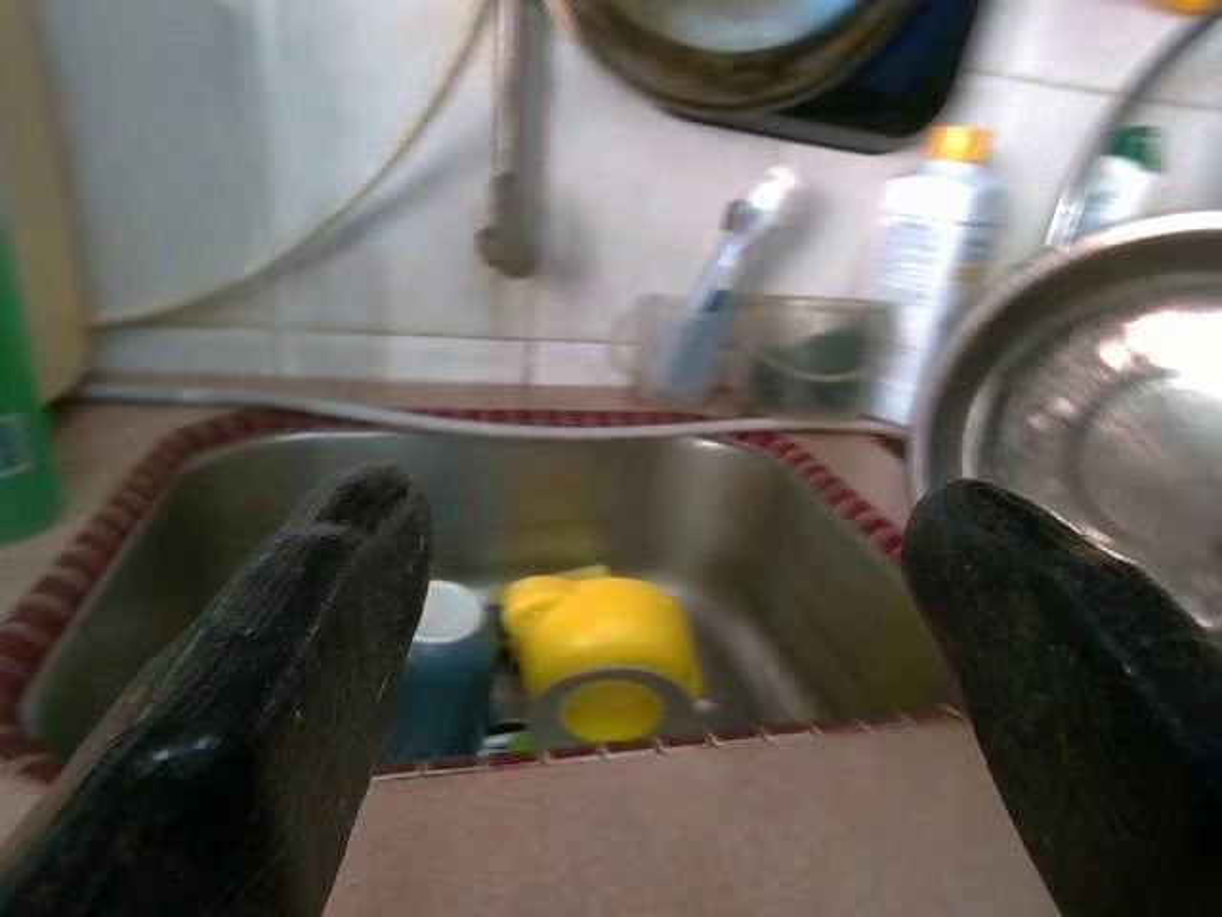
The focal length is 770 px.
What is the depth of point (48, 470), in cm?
34.3
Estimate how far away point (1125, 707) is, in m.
0.063
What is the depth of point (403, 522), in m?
0.091
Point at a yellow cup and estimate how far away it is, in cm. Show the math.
Location: (604, 648)
Edges: (518, 659), (695, 659)
Span in the image = 695 − 518 = 177 px
Actual span ≈ 10.5 cm
Distance from the camera = focal length × actual span / span in the image = 770 × 10.5 / 177 = 45.7 cm
